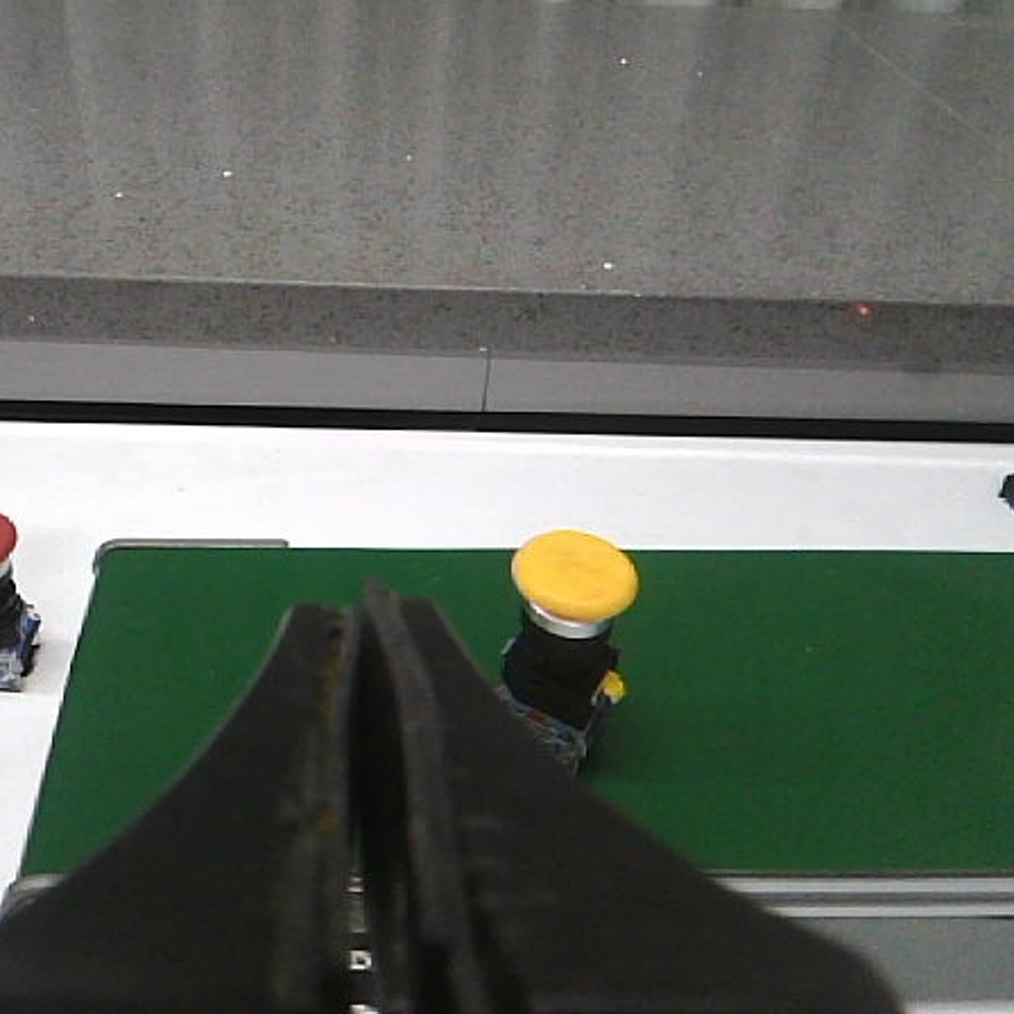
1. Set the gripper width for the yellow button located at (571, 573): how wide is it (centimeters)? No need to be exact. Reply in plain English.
That'd be about 4 centimeters.
